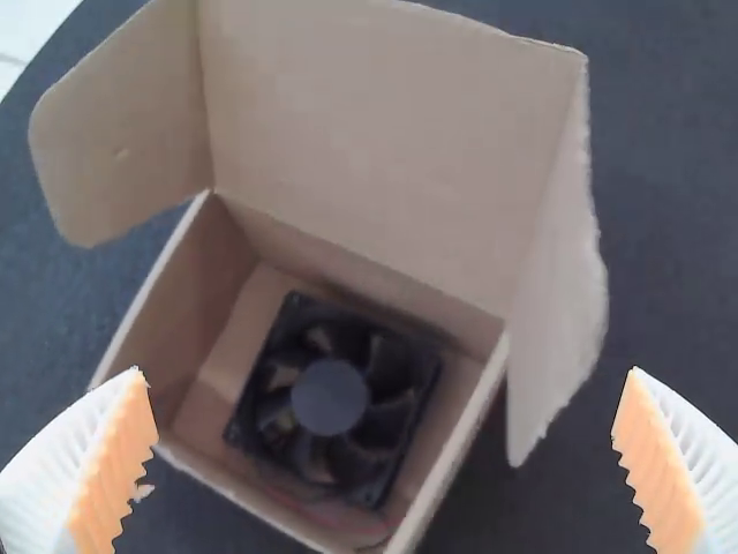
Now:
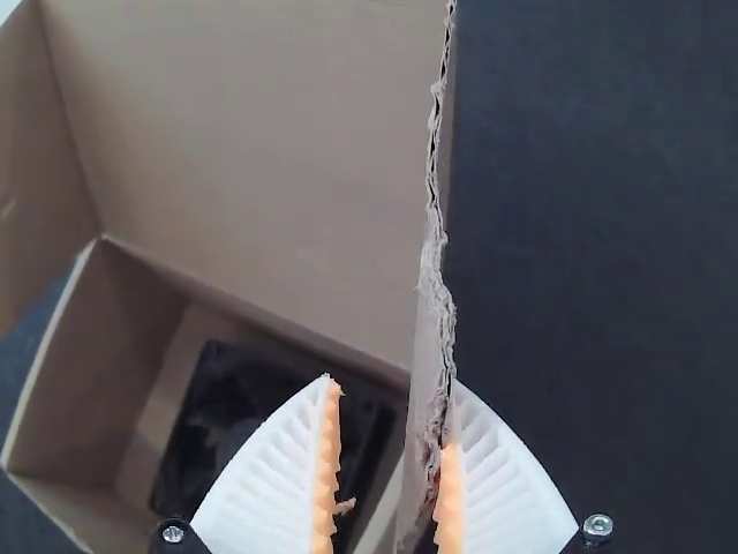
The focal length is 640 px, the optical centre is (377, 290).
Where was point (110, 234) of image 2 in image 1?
[220, 189]
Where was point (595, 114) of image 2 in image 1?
[607, 139]
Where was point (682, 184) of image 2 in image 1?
[673, 200]
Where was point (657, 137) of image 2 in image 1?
[655, 162]
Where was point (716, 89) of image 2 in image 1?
[704, 127]
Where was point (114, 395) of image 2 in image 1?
[190, 338]
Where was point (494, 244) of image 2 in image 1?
hidden
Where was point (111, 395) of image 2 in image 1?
[188, 338]
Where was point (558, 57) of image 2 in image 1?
hidden
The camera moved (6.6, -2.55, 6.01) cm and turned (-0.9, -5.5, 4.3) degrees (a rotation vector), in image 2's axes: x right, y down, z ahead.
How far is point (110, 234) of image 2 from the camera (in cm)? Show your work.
Same point in image 1: (220, 189)
Lens distortion: too large to triangulate
Depth by eye ≈ 26.4 cm
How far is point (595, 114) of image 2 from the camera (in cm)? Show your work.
Same point in image 1: (607, 139)
Lens distortion: too large to triangulate
Depth by eye ≈ 32.1 cm
